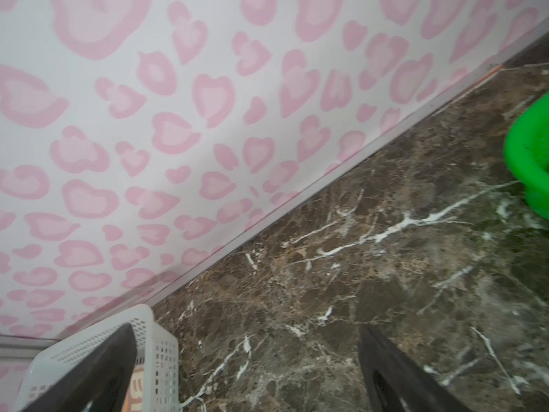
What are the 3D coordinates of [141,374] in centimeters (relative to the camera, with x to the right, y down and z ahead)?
(-21.9, 26.0, 35.5)

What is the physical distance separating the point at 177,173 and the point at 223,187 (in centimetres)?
8.1

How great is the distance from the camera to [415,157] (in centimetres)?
39.8

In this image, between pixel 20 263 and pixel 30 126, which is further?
pixel 20 263

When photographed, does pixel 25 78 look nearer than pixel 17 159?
Yes

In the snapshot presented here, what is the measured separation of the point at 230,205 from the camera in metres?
0.43

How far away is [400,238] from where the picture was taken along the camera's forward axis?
0.35 metres

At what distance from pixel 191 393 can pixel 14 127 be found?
1.400 feet

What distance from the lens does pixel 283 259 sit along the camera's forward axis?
410 mm

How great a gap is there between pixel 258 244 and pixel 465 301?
0.961 ft

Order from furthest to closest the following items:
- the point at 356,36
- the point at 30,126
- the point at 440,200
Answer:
the point at 440,200 → the point at 356,36 → the point at 30,126

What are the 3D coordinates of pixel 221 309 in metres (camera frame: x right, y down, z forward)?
(-0.098, 0.176, 0.413)

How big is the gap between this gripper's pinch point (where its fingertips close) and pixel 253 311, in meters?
0.32

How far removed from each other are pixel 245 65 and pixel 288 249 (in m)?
0.28

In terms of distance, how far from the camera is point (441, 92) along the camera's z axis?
0.45m

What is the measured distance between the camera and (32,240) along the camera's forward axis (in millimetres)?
310

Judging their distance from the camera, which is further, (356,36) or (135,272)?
(135,272)

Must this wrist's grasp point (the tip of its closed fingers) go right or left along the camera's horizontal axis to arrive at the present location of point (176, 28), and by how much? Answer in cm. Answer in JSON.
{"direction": "left", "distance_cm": 9.1}

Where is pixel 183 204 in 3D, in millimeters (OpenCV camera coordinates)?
(-160, -2, 384)

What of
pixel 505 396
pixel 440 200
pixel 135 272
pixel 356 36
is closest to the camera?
pixel 505 396

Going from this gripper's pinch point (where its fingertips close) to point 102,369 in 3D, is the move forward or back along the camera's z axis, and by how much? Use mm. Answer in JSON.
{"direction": "back", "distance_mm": 26}

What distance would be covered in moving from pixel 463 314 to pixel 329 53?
1.106 feet

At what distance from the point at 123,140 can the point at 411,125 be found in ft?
1.50

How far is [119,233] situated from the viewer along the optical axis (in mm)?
367

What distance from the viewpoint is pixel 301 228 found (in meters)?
0.42

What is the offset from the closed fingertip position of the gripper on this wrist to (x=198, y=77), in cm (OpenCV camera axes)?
(-8.1, -19.7, 17.9)

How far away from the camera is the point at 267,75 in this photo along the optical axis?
306mm
